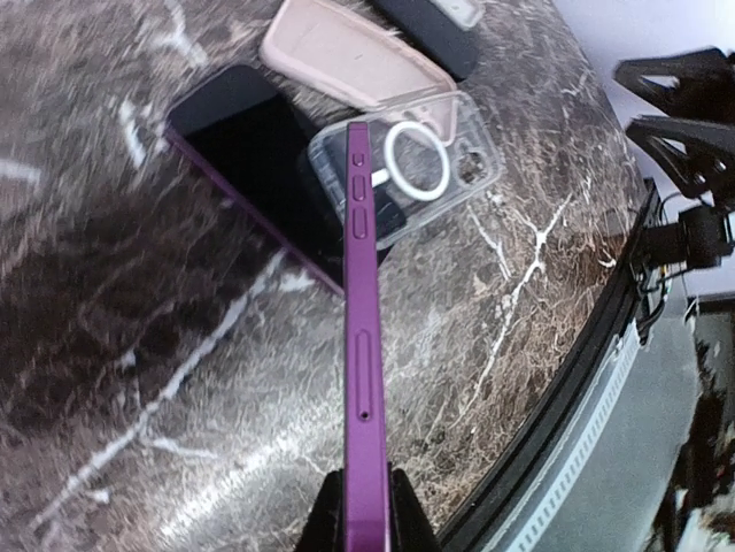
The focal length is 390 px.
How far away does the spot at pixel (222,232) sit from the point where this was shot? (Unit: cm) Reply in plain English.
Roughly 19.4 cm.

What distance separates the spot at pixel (222,232) from the spot at pixel (581,204)? (Unit: cm) Reply in plain English.
They're about 38.7 cm apart.

From the viewpoint of this shot, is the spot at pixel (48,499) under 30 cm away?
Yep.

camera to the spot at pixel (654,537) distance pls
(Unit: cm) Reply in plain English.
Its depth is about 49.7 cm.

